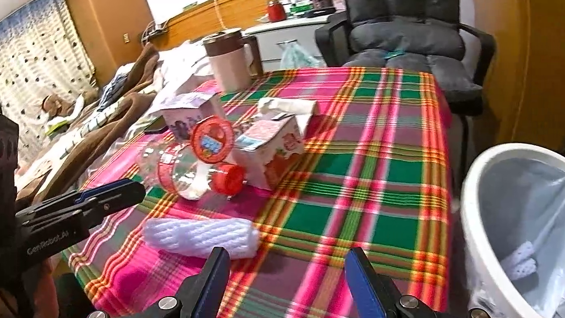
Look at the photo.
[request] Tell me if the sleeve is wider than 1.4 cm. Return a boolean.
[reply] True
